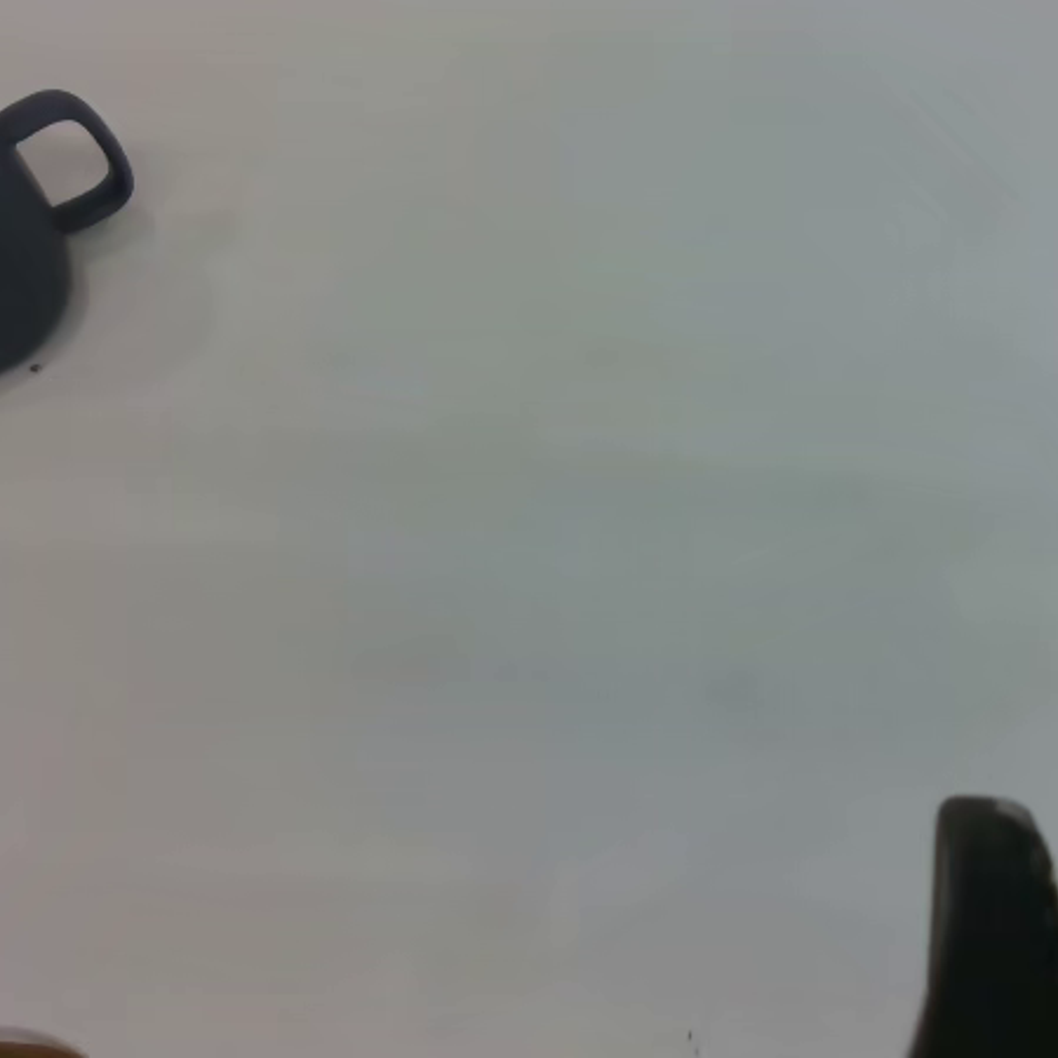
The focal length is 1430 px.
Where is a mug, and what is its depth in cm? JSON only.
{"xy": [19, 233], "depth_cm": 51.1}
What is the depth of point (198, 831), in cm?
46.1
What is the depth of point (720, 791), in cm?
47.7
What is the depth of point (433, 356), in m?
0.560
